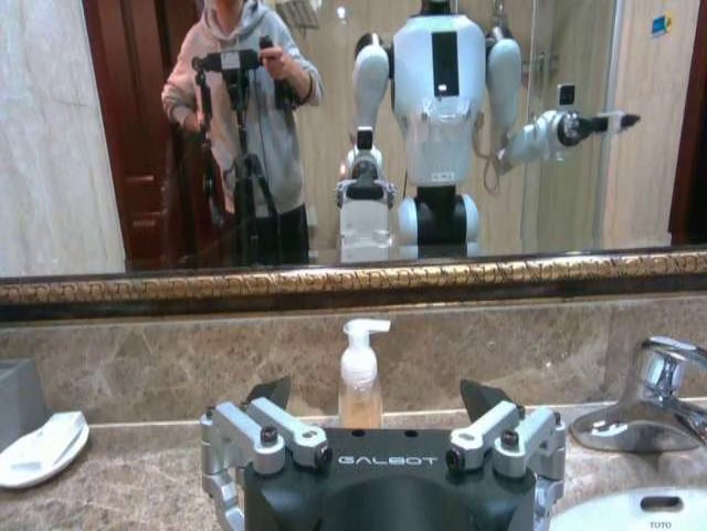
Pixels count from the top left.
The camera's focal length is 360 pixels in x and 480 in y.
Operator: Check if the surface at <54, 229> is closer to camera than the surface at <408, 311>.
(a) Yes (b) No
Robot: (b) No
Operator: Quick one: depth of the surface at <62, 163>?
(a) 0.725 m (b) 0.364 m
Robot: (a) 0.725 m
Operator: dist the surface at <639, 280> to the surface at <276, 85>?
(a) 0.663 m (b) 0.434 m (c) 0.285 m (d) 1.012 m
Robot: (d) 1.012 m
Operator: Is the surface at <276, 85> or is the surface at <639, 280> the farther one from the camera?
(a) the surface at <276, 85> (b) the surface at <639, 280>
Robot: (a) the surface at <276, 85>
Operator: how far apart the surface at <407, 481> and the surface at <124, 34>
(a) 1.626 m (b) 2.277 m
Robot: (a) 1.626 m
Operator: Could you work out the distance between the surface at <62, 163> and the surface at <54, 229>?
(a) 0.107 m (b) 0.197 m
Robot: (a) 0.107 m
